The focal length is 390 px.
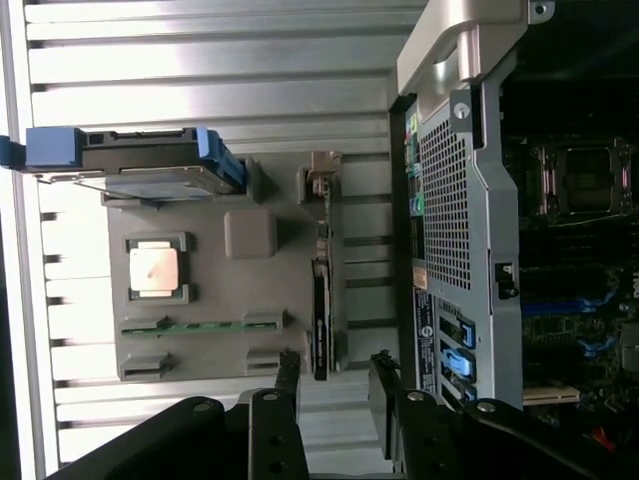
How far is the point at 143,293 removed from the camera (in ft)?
1.147

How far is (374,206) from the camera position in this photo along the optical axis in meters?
0.376

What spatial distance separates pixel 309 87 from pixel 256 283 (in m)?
0.191

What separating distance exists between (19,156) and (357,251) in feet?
0.871

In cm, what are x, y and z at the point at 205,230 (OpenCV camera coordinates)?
(-10.5, -1.3, 36.4)

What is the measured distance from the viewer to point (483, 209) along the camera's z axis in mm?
212

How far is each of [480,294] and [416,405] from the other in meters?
0.140

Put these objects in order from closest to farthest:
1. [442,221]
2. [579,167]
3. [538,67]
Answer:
[442,221] → [538,67] → [579,167]

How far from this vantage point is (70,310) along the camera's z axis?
1.215ft

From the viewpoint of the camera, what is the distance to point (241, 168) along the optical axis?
312 millimetres

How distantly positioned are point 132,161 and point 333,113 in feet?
0.695

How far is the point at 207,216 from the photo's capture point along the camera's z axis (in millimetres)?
363

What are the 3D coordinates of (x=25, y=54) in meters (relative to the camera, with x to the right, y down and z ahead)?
(-0.274, -0.177, 0.363)

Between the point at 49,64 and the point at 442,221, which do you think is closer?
the point at 442,221

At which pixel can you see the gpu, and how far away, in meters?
(319, 310), 0.296 meters

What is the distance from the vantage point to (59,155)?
0.208m

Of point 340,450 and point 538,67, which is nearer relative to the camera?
point 538,67

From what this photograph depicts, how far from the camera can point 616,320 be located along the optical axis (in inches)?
14.45
